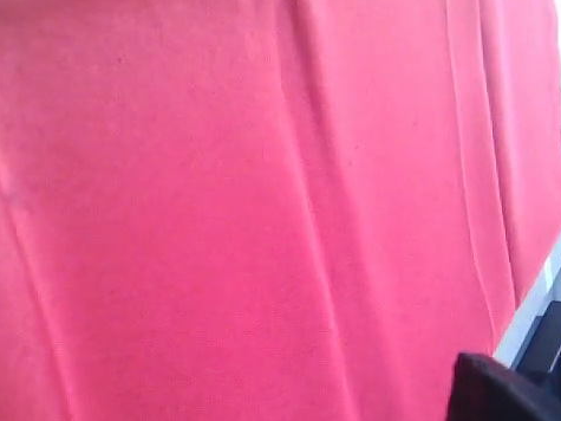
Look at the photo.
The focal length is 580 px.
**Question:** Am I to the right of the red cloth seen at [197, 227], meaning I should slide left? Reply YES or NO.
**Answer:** YES

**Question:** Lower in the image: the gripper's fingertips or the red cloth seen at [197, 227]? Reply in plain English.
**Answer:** The gripper's fingertips are lower in the image.

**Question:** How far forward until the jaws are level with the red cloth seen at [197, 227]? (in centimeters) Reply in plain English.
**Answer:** The fingertips would draw level with the red cloth seen at [197, 227] after a forward move of 6.6 centimeters.

